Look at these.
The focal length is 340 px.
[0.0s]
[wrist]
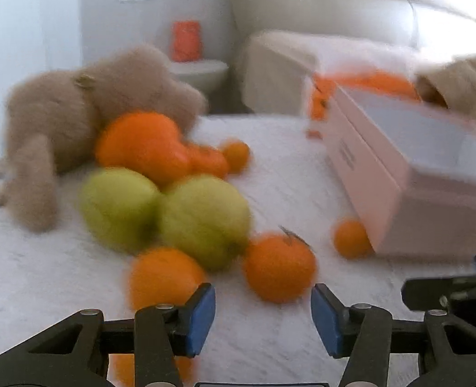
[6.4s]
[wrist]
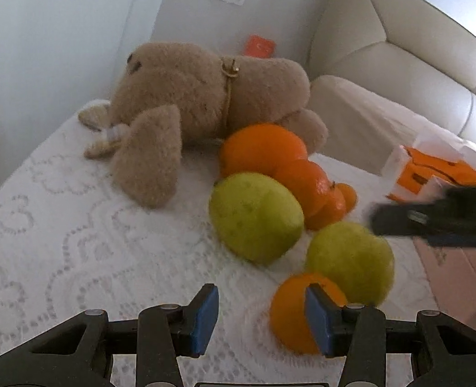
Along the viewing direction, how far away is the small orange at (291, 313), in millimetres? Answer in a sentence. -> From the lens, the small orange at (291, 313) is about 172 mm away.
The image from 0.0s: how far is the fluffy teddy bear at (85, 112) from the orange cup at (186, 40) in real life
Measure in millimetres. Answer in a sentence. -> Measured in 3D, the distance from the orange cup at (186, 40) to the fluffy teddy bear at (85, 112) is 1326 mm.
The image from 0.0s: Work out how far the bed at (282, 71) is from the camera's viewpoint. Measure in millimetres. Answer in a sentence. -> The bed at (282, 71) appears at a camera distance of 1022 mm.
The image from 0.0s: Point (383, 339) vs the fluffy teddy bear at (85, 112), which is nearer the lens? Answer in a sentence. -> From the camera's viewpoint, the closer of point (383, 339) and the fluffy teddy bear at (85, 112) is point (383, 339).
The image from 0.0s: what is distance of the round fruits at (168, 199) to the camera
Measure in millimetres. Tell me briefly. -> The round fruits at (168, 199) sit 215 mm from the camera.
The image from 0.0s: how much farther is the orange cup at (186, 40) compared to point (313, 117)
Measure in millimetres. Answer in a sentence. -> Seen from the camera, the orange cup at (186, 40) lies further off than point (313, 117) by about 1052 mm.
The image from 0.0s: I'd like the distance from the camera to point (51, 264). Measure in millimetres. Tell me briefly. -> Point (51, 264) lies at roughly 223 mm from the camera.
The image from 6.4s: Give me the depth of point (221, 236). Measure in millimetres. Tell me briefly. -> The depth at point (221, 236) is 233 mm.
